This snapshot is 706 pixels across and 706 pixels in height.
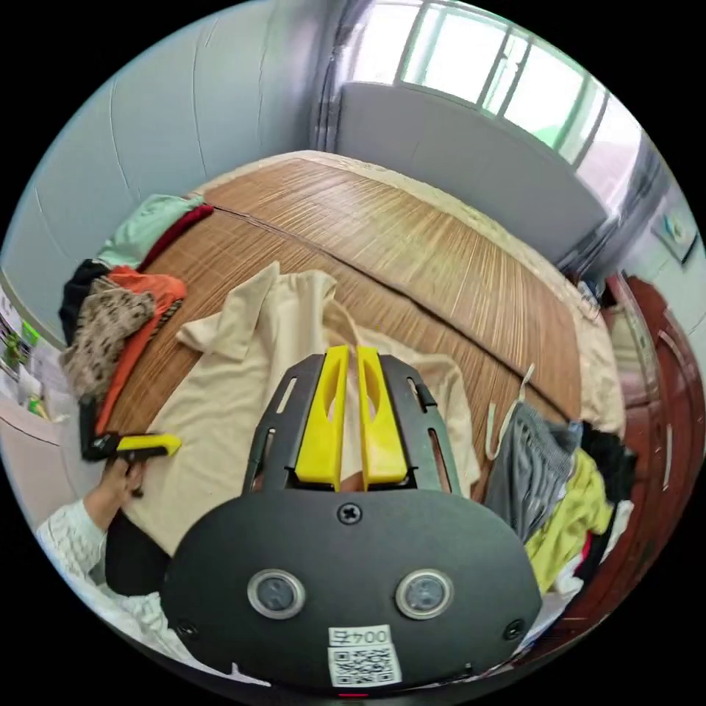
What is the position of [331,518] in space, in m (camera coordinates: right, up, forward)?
(-0.006, -0.041, 0.043)

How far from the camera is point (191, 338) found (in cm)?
33.6

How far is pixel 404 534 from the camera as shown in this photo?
0.039 m

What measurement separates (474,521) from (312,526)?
0.043 meters

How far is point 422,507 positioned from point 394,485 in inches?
0.64

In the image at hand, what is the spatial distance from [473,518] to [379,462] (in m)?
0.035

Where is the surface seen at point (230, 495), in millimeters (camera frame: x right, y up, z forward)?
(-204, -224, 258)

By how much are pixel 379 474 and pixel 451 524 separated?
0.090ft

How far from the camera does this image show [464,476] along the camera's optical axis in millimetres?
310

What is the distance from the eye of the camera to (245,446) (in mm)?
295

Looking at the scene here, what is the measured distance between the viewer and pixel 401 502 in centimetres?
4.6

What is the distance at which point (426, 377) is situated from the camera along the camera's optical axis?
0.372m

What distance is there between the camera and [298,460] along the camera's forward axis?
6.3cm

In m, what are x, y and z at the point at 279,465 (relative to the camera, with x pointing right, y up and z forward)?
(-0.025, -0.035, 0.061)

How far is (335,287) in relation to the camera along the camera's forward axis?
1.430 feet

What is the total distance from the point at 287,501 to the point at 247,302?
0.407 m

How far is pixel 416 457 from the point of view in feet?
0.207
